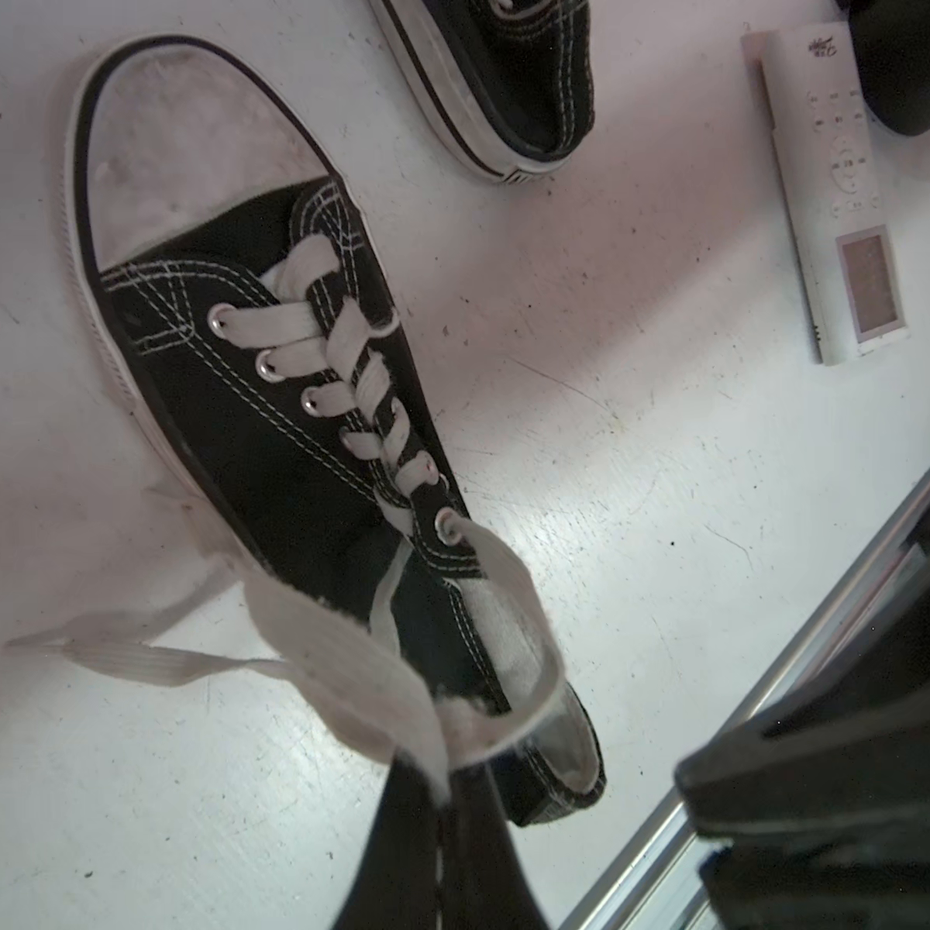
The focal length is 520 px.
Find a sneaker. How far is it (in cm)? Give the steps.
Location: (494, 60)
Edge pixels: (413, 91), (592, 91)
Size in the image = 592 - 413 = 179 px
Physical size ≈ 6.4 cm
Distance = focal length × physical size / size in the image = 520 × 6.4 / 179 = 18.6 cm
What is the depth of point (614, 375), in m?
0.230
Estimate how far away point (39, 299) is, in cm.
16.0
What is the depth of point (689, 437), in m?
0.243
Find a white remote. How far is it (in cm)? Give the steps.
Location: (824, 153)
Edge pixels: (787, 201), (877, 184)
Size in the image = √((877 - 787)² + (201 - 184)²) = 92 px
Physical size ≈ 4.7 cm
Distance = focal length × physical size / size in the image = 520 × 4.7 / 92 = 26.6 cm
